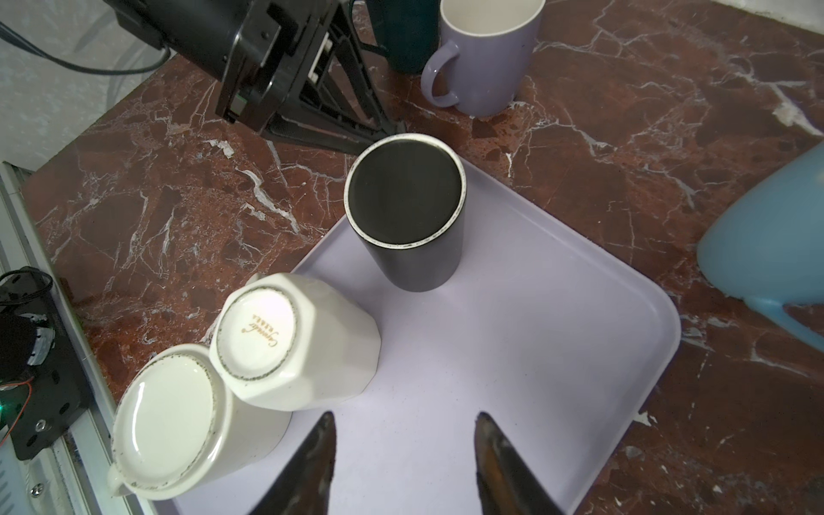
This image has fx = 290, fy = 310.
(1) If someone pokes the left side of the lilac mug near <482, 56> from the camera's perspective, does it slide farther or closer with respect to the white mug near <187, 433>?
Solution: farther
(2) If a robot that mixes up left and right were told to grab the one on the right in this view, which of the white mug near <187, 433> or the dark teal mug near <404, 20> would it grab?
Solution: the white mug
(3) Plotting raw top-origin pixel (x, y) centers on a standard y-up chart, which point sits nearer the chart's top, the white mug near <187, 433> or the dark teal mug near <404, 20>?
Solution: the white mug
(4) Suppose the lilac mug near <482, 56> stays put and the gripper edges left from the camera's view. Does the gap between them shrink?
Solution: no
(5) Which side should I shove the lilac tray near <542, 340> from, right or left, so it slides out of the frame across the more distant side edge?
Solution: right
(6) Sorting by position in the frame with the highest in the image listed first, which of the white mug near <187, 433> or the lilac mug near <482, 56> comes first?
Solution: the lilac mug
